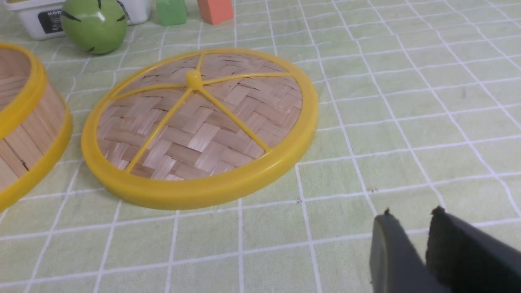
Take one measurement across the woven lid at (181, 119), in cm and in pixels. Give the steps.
True span ≈ 19.1 cm
Edge pixels: (97, 138), (301, 94)
Span in the image = √((301 - 97)² + (138 - 94)²) = 209 px
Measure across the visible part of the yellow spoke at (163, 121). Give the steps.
True span ≈ 9.4 cm
Edge pixels: (125, 171), (189, 88)
Span in the image = √((189 - 125)² + (171 - 88)²) = 105 px
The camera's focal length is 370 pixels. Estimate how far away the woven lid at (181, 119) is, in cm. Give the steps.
Depth = focal length × true span / span in the image = 370 × 19.1 / 209 = 33.8 cm
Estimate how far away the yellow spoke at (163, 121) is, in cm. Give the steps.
Depth = focal length × true span / span in the image = 370 × 9.4 / 105 = 33.1 cm
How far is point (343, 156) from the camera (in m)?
0.315
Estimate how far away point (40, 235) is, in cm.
28.6
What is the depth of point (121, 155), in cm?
31.1
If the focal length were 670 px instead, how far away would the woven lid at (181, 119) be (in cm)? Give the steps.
Depth = focal length × true span / span in the image = 670 × 19.1 / 209 = 61.2 cm
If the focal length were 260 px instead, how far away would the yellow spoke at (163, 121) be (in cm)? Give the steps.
Depth = focal length × true span / span in the image = 260 × 9.4 / 105 = 23.3 cm
